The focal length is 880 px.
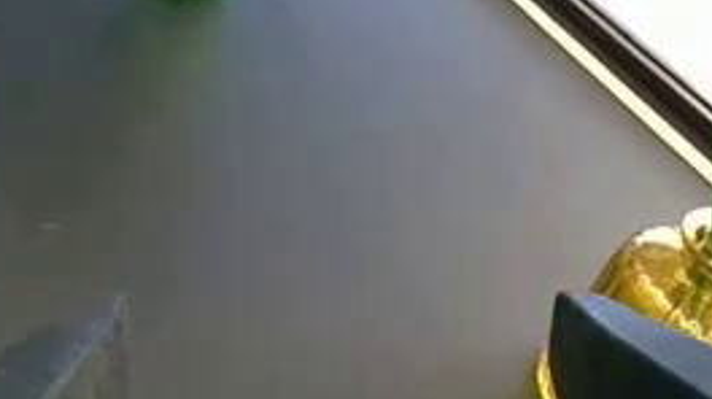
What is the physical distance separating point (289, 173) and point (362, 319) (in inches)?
3.38

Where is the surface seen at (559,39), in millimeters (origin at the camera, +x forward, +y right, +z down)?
(581, 131, -105)

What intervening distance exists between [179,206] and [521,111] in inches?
8.65

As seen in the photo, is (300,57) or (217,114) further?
(300,57)

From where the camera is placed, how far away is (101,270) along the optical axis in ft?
1.12

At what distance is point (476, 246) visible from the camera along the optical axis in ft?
1.36

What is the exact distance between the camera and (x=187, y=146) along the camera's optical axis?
1.337 feet

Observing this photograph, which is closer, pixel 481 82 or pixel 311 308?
pixel 311 308

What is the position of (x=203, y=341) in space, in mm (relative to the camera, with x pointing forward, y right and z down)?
(333, -59, 54)

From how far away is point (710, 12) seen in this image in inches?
112.58

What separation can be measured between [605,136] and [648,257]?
0.21m

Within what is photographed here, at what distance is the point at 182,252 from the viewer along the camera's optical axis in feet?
1.18

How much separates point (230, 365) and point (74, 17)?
227 millimetres

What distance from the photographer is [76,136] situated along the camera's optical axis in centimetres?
39.2

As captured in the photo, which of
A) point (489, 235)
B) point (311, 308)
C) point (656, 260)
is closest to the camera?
point (656, 260)

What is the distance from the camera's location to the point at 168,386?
0.31 m

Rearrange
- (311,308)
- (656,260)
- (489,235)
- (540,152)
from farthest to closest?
(540,152)
(489,235)
(311,308)
(656,260)

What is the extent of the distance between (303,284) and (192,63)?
15.1 cm

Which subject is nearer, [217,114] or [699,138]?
[217,114]

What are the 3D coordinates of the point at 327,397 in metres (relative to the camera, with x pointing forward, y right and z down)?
(0.332, -0.011, 0.074)

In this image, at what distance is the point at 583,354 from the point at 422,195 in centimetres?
33.4

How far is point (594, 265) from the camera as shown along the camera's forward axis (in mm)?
430

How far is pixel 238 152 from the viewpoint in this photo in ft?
1.36
